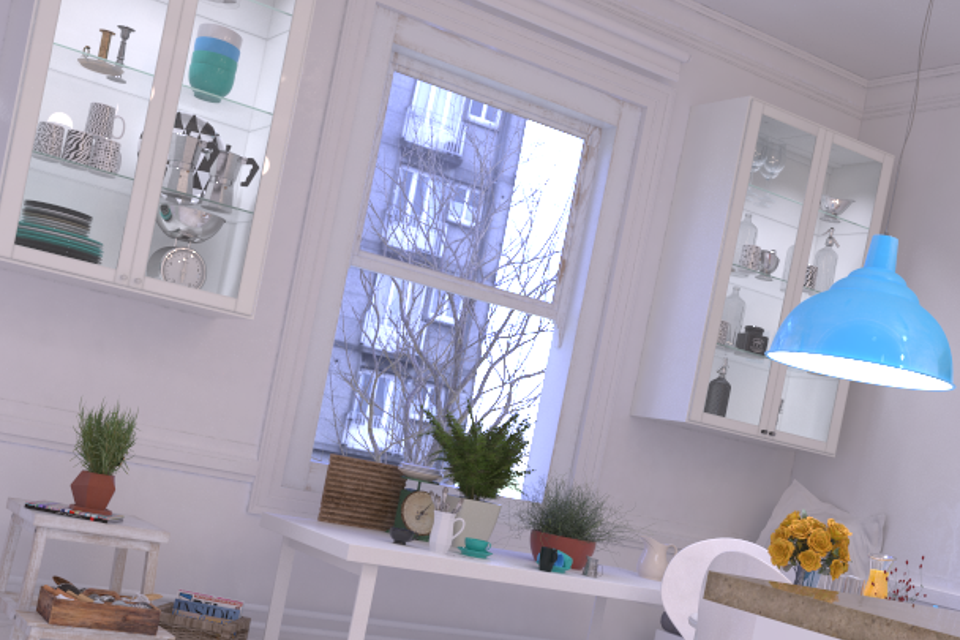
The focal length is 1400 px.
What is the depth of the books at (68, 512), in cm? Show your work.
Opposite edges: (24, 502), (122, 521)
True span ≈ 30.0 cm
Apparent span = sqrt((122 - 24)^2 + (521 - 502)^2) = 100 px
Distance = focal length * true span / apparent span = 1400 * 30.0 / 100 = 420.0 cm
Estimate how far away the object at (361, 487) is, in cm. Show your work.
Opposite edges: (324, 486), (399, 501)
True span ≈ 26.8 cm
Apparent span = sqrt((399 - 324)^2 + (501 - 486)^2) = 76 px
Distance = focal length * true span / apparent span = 1400 * 26.8 / 76 = 493.7 cm
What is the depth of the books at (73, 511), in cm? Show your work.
Opposite edges: (25, 502), (122, 519)
True span ≈ 29.8 cm
Apparent span = sqrt((122 - 25)^2 + (519 - 502)^2) = 98 px
Distance = focal length * true span / apparent span = 1400 * 29.8 / 98 = 425.7 cm
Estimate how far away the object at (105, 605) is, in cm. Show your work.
Opposite edges: (38, 596), (160, 622)
True span ≈ 36.2 cm
Apparent span = sqrt((160 - 38)^2 + (622 - 596)^2) = 125 px
Distance = focal length * true span / apparent span = 1400 * 36.2 / 125 = 405.4 cm
